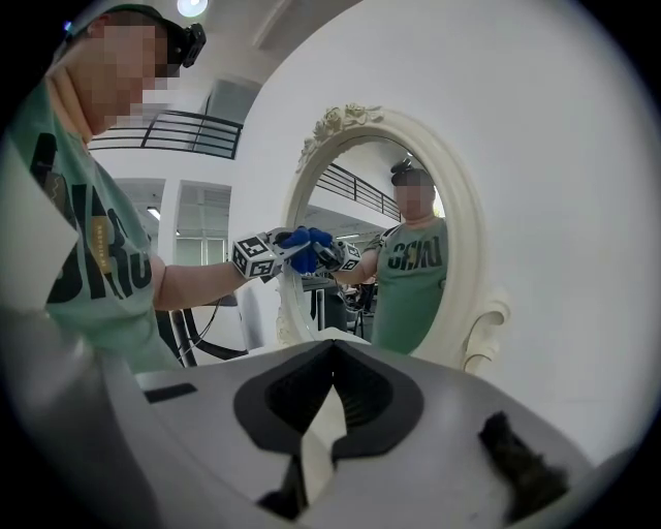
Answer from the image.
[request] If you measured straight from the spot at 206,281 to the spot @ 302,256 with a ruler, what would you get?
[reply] roughly 25.4 cm
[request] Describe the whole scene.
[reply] A person in a green printed T-shirt and a cap with a device on it reaches a blue-gloved hand to an ornate cream oval mirror, which shows their reflection. The mirror stands against a white wall, with a dark railing in the background. Dark gripper jaws are at the bottom of the view, and a dark, fuzzy-looking item lies to the right.
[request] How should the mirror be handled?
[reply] Steady it by its frame and avoid pressing on the glass or knocking the carved decoration.
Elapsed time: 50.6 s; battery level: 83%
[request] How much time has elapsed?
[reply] The elapsed time is 50.6 s.
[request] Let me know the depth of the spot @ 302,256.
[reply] The camera is 43.6 cm from the spot @ 302,256.
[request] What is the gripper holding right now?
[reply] Nothing that can be seen.
